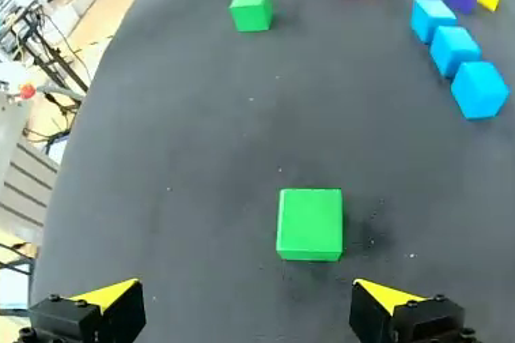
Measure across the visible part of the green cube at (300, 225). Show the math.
Real span ≈ 2.9 cm
Edge pixels: (277, 225), (341, 225)
Span in pixels = 341 − 277 = 64 px
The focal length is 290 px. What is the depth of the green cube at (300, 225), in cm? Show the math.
Distance = focal length × real span ÷ span in pixels = 290 × 2.9 ÷ 64 = 13.1 cm
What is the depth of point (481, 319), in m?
0.11
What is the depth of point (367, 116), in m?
0.18
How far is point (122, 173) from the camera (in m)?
0.20
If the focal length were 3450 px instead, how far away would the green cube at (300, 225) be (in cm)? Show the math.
Distance = focal length × real span ÷ span in pixels = 3450 × 2.9 ÷ 64 = 156.3 cm
